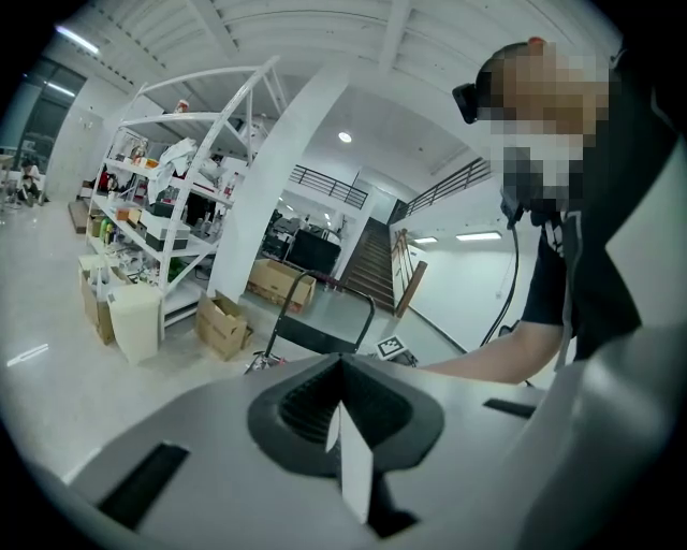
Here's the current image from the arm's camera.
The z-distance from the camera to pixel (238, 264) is 118 centimetres.
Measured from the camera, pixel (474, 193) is 212 centimetres away.
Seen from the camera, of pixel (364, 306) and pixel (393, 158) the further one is pixel (393, 158).
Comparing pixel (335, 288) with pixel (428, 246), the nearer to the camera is pixel (335, 288).
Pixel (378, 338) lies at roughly 180 centimetres from the camera.
